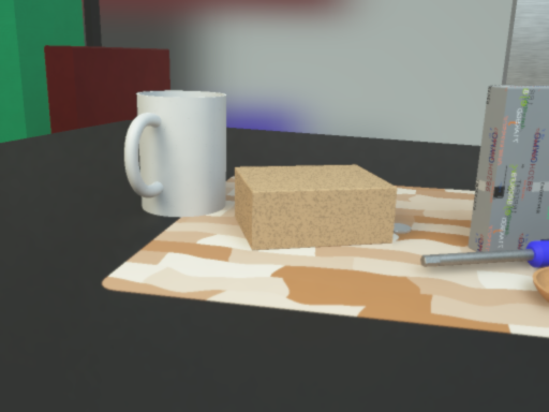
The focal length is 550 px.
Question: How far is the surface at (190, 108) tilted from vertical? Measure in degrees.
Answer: approx. 0 degrees

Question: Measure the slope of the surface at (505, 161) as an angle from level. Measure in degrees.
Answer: approx. 90 degrees

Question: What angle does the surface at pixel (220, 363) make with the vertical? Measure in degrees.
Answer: approx. 90 degrees

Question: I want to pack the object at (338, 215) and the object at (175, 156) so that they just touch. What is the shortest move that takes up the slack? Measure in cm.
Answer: approx. 2.1 centimetres

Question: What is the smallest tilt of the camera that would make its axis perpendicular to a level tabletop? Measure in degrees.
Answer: approx. 74 degrees

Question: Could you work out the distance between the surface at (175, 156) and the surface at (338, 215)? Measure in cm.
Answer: approx. 14.0 centimetres

